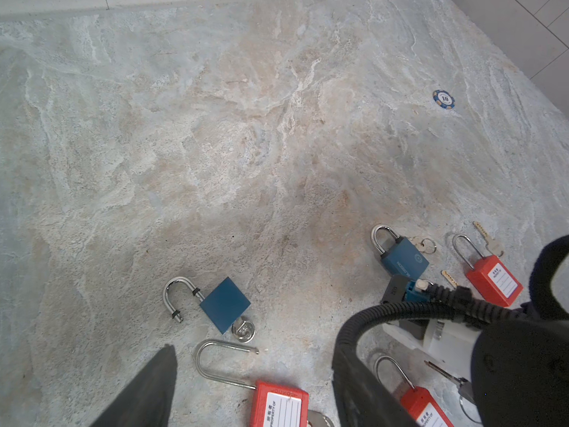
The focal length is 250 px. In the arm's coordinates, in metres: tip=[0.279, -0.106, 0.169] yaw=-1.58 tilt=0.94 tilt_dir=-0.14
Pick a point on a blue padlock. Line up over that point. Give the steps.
Blue padlock: at (224, 305)
Going straight down, the gripper lands at: (222, 355)
Gap right in the picture ~ 0.000 m
Gap up in the picture ~ 0.040 m
Picture right, in the arm's axes = (cos(yaw), sin(yaw)) = (cos(-1.58), sin(-1.58)) = (-0.009, -1.000)
Picture up, in the arm's axes = (-sin(yaw), cos(yaw)) = (1.000, -0.009)
Move = gap right * picture right + gap up * picture up = 0.000 * (-0.009, -1.000) + 0.040 * (1.000, -0.009) = (0.040, 0.000) m
New position = tip + move = (0.279, -0.106) + (0.040, 0.000) = (0.319, -0.106) m
Length of the move = sqrt(0.040**2 + 0.000**2) = 0.040 m
Lined up to begin with (within 0.02 m)? 0.040 >= 0.02, so no
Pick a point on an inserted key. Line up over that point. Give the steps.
Inserted key: at (244, 331)
Going straight down, the gripper lands at: (222, 355)
Gap right in the picture ~ 0.020 m
Gap up in the picture ~ 0.018 m
Picture right, in the arm's axes = (cos(yaw), sin(yaw)) = (cos(-1.58), sin(-1.58)) = (-0.009, -1.000)
Picture up, in the arm's axes = (-sin(yaw), cos(yaw)) = (1.000, -0.009)
Move = gap right * picture right + gap up * picture up = 0.020 * (-0.009, -1.000) + 0.018 * (1.000, -0.009) = (0.018, -0.020) m
New position = tip + move = (0.279, -0.106) + (0.018, -0.020) = (0.297, -0.126) m
Length of the move = sqrt(0.018**2 + (-0.020)**2) = 0.027 m
Lined up to begin with (within 0.02 m)? 0.027 >= 0.02, so no
